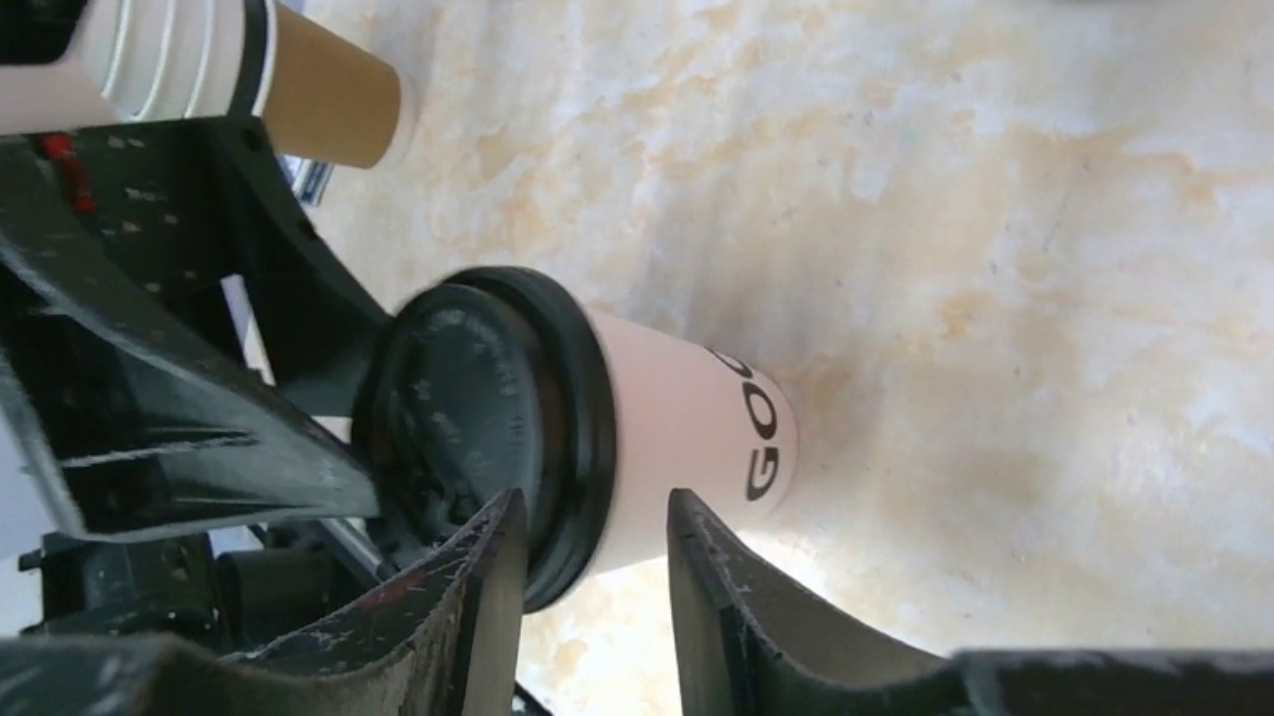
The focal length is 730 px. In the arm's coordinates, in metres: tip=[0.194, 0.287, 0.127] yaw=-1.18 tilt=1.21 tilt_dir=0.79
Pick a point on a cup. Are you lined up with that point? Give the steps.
Cup: at (534, 397)
Going straight down, the gripper lands at: (860, 511)
Error right in the image ≈ -0.013 m
Error up in the image ≈ 0.023 m
Image right, in the arm's axes = (cos(yaw), sin(yaw)) = (cos(-1.18), sin(-1.18)) = (0.381, -0.925)
Image up, in the arm's axes = (-sin(yaw), cos(yaw)) = (0.925, 0.381)
Move = error right * image right + error up * image up = -0.013 * (0.381, -0.925) + 0.023 * (0.925, 0.381) = (0.016, 0.021) m
Goal = tip + move = (0.194, 0.287) + (0.016, 0.021) = (0.210, 0.308) m
Length of the move = sqrt(0.016^2 + 0.021^2) = 0.026 m
Lined up (within 0.02 m)? 0.026 >= 0.02, so no
